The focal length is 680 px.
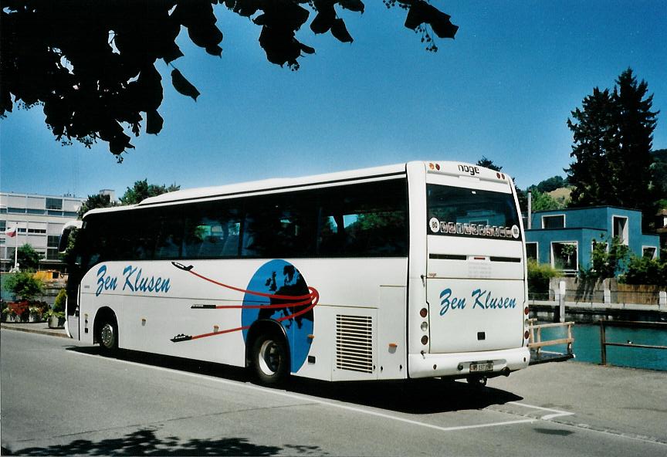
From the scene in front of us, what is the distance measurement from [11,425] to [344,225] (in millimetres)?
5609

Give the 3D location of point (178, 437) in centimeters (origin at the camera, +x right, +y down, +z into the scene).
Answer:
(-180, 243, 791)

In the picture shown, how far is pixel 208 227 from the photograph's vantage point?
14.1 m

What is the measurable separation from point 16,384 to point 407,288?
7.11 meters

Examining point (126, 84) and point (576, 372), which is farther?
point (576, 372)

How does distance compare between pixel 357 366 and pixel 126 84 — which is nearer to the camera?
pixel 126 84

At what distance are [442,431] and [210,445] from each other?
3.03m

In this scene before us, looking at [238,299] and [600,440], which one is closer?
[600,440]

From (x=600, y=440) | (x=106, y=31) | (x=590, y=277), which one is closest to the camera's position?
(x=106, y=31)

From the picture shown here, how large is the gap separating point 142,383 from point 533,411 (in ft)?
22.4

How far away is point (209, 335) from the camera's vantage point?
45.3 ft

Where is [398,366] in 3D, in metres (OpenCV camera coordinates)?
(0.97, 2.05, 10.11)

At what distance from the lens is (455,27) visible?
4.36 meters

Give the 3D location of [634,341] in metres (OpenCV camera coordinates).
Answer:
(16.64, 6.26, 37.66)

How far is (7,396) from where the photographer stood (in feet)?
34.8

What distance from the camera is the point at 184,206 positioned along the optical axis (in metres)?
14.7

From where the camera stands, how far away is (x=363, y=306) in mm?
10742

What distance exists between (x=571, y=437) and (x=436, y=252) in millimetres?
3180

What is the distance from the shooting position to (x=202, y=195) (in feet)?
47.2

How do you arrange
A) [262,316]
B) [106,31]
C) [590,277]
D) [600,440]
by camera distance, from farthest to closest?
[590,277]
[262,316]
[600,440]
[106,31]

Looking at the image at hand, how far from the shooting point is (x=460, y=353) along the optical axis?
1038cm

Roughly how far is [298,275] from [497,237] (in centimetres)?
345

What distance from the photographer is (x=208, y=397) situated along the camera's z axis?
10867 millimetres
